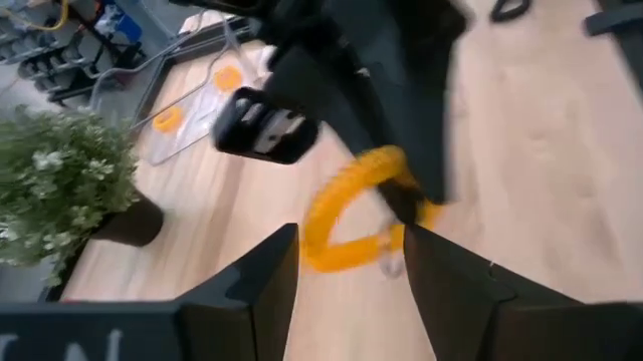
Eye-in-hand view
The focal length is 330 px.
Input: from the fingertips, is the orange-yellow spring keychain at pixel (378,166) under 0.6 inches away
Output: no
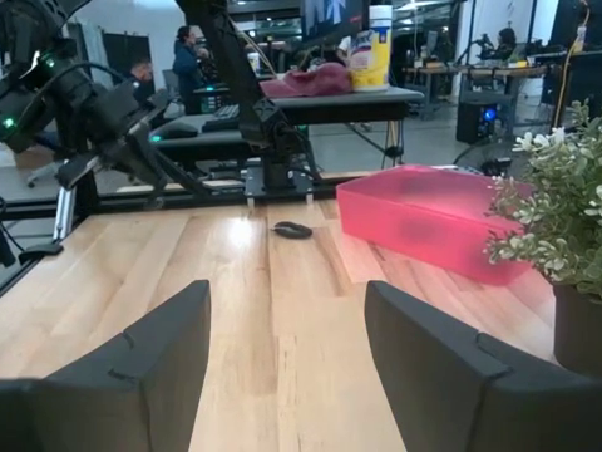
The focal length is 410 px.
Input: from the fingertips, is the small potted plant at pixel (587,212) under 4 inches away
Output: no
